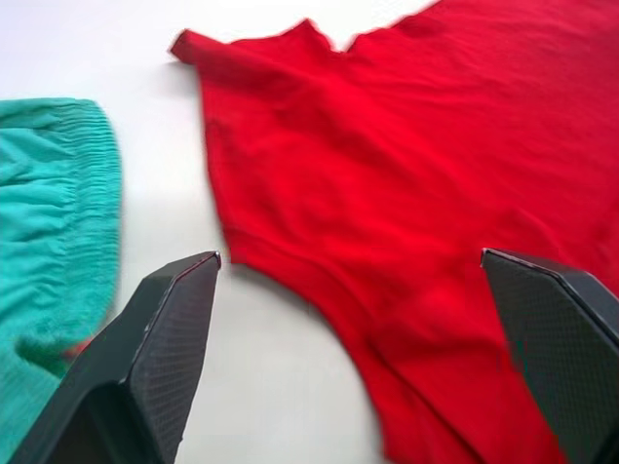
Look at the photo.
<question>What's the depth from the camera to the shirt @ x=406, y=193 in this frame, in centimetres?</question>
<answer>About 23.4 cm.</answer>
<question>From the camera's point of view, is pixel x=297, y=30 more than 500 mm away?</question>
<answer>No.</answer>
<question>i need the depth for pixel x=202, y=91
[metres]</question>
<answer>About 0.286 m.</answer>
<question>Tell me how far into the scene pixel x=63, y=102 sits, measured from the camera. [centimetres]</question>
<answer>About 25.0 cm.</answer>
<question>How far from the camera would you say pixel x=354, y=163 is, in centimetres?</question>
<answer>About 24.9 cm.</answer>
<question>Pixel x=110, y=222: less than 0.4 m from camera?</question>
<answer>Yes.</answer>
